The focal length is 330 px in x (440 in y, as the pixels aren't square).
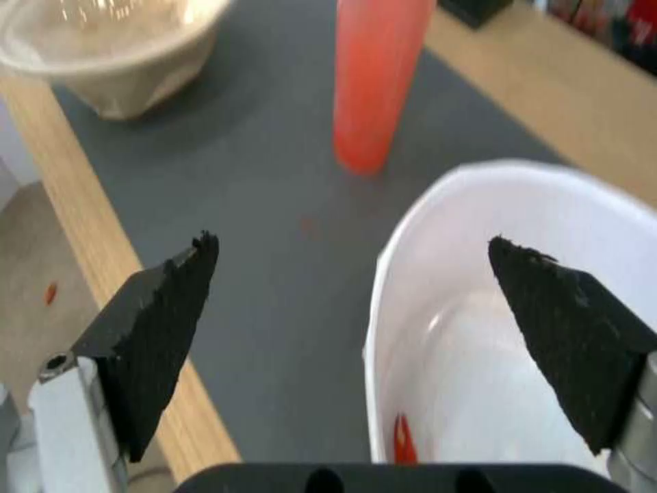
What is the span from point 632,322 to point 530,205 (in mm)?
151

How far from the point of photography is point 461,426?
0.763 feet

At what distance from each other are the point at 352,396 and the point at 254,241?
5.07 inches

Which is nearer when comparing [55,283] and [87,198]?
[87,198]

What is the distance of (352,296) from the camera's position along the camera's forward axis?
0.899 ft

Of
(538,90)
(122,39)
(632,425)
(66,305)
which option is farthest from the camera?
(66,305)

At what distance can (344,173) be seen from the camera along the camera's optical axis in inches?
13.11

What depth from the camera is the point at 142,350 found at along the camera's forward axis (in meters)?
0.078

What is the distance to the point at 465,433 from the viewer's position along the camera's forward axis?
0.756 ft

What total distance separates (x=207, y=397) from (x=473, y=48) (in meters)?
0.467

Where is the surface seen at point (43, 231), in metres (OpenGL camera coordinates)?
(-0.974, 0.039, -1.121)

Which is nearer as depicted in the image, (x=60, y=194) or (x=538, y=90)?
(x=60, y=194)

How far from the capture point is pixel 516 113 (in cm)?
40.1

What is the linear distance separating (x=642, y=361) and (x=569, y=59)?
53.0cm

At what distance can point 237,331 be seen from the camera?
0.834 feet

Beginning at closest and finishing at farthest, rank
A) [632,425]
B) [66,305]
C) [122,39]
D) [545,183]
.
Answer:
[632,425] → [545,183] → [122,39] → [66,305]

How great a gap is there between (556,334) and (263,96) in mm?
347

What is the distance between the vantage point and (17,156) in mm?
1093

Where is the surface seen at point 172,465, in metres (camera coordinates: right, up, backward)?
(-0.101, -0.106, -0.212)

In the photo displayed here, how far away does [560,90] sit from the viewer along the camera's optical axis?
43.1 centimetres

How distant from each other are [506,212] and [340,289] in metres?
0.130

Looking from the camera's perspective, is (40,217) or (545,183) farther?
(40,217)

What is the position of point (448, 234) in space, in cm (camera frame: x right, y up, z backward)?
(8.0, 0.6, -22.2)
